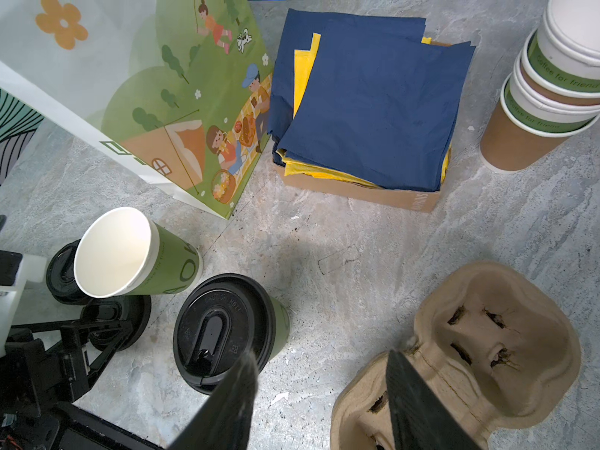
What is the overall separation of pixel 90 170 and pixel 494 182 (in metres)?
0.644

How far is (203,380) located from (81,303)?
270 millimetres

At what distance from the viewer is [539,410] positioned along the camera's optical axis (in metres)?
0.176

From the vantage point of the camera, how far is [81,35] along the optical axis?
17.9 centimetres

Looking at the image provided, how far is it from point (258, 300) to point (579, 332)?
0.327 meters

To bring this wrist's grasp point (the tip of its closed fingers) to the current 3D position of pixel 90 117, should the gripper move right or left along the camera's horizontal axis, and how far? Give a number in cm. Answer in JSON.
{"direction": "left", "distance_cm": 16.1}

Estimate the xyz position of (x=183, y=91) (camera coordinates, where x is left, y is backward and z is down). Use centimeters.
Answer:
(11.3, -25.8, -12.3)

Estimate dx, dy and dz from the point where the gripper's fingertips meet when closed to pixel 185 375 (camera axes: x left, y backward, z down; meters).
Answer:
(0.091, -0.102, 0.055)

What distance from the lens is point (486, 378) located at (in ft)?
0.709

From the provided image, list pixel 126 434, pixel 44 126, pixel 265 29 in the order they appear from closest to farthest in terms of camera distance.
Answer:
pixel 126 434 → pixel 265 29 → pixel 44 126

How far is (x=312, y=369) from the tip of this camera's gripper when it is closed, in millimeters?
225

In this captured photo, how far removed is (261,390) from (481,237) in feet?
1.020

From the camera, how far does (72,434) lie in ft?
1.105

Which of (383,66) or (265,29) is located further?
(265,29)

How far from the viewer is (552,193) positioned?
0.933 ft

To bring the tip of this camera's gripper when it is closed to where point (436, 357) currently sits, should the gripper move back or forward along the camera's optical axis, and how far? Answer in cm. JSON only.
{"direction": "forward", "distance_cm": 11.0}

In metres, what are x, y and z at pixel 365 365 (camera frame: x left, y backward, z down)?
(-0.074, -0.281, 0.147)

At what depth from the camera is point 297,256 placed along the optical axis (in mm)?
339

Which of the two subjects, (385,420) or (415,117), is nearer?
(385,420)

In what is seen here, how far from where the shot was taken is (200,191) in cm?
31.7

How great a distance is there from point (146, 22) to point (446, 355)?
0.352 metres

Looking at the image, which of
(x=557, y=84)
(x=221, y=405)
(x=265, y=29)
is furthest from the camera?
(x=265, y=29)

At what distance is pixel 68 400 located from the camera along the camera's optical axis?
10.52 inches

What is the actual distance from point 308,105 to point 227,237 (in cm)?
20.7

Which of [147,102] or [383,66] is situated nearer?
[147,102]

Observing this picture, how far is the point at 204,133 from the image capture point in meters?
0.298

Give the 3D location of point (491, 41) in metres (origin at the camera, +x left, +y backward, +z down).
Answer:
(-0.300, -0.368, -0.269)
